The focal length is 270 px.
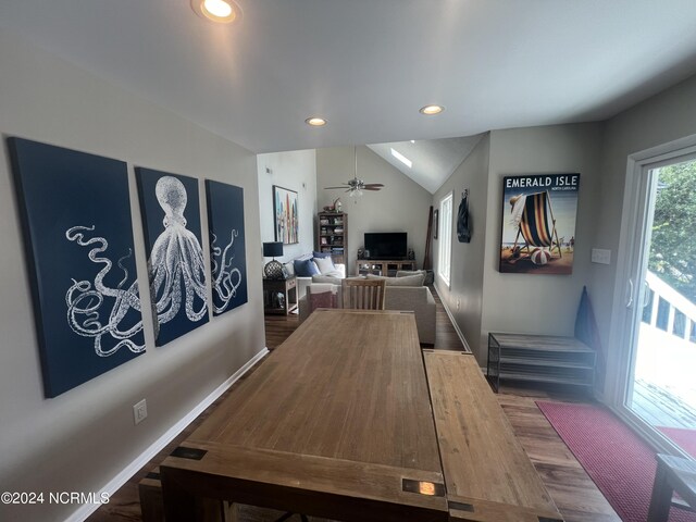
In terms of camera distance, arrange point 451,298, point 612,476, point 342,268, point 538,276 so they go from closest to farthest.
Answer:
point 612,476 → point 538,276 → point 451,298 → point 342,268

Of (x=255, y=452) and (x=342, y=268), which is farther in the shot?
(x=342, y=268)

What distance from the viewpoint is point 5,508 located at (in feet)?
3.64

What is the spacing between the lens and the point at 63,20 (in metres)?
1.04

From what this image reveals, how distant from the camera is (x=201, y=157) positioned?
7.07 feet

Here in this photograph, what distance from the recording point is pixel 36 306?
1.18m

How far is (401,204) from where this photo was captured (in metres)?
7.44

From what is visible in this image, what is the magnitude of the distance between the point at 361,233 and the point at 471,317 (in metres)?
4.97

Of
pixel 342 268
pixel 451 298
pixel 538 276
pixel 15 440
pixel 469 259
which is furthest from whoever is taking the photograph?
pixel 342 268

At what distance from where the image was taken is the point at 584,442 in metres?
1.83

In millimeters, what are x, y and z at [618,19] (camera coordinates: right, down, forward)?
(1078, -965, 1097)

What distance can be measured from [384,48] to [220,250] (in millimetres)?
1849

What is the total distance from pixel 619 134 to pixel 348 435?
278 centimetres

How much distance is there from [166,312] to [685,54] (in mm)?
3184

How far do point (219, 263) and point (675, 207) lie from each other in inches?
126

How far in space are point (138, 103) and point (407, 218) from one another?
6.47 meters

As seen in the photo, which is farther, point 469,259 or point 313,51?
point 469,259

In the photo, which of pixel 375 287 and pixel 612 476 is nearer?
pixel 612 476

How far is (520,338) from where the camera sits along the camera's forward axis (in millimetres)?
2395

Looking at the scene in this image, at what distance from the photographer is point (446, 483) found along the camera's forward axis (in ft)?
2.84

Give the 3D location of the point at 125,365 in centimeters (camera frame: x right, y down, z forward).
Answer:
(-128, 61, 159)

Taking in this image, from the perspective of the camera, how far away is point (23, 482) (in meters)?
1.17

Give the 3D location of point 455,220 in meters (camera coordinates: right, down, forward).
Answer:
(1.66, -0.63, 4.25)
